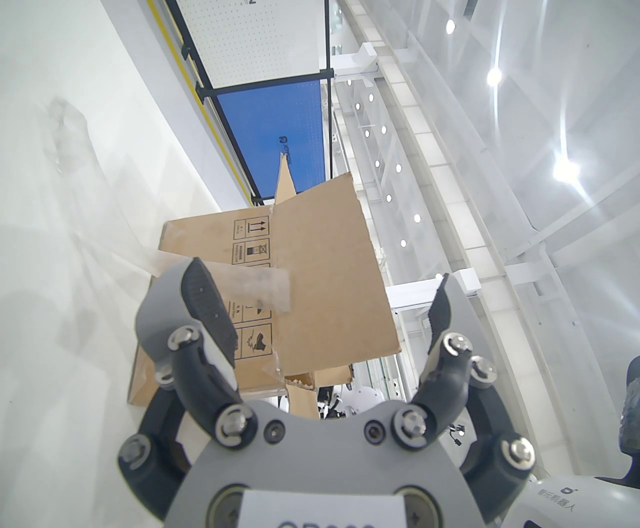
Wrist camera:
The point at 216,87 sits 198.8 centimeters from the camera.
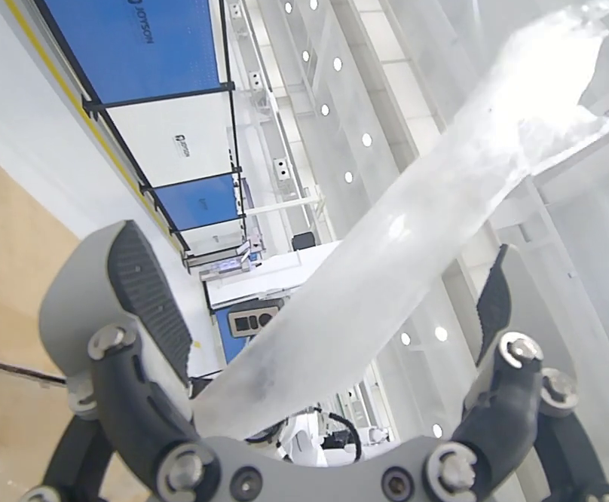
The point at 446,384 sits 580.6 centimeters from the camera.
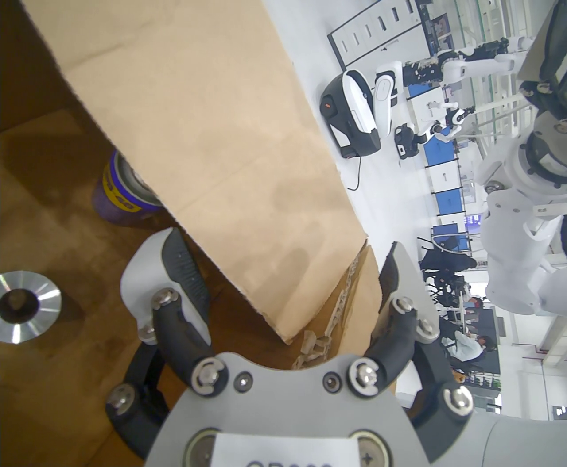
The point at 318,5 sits 208.1 centimeters from the camera.
